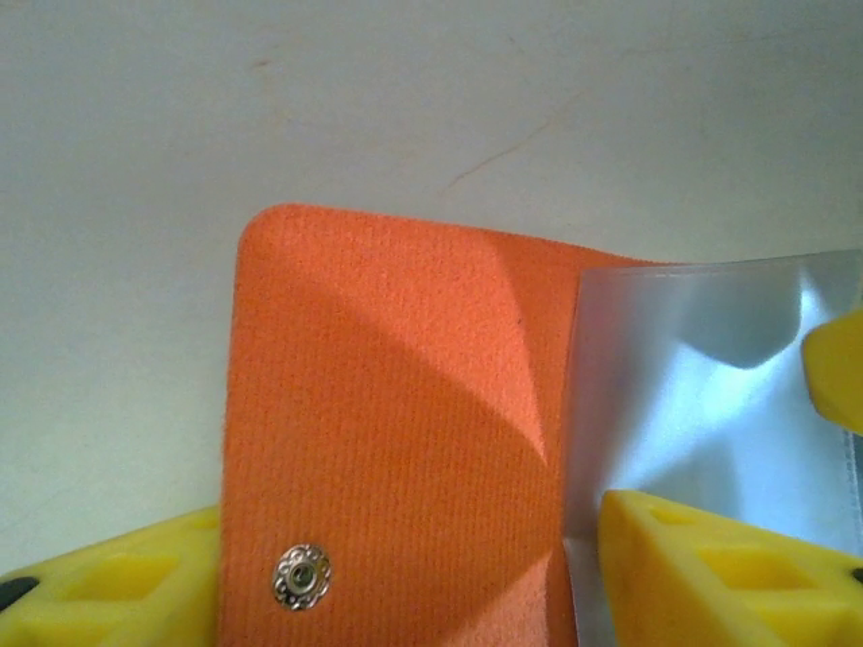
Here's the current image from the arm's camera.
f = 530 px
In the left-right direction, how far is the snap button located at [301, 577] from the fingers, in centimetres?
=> 1.9 cm to the left
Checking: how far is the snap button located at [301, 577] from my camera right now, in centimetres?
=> 7.0 cm
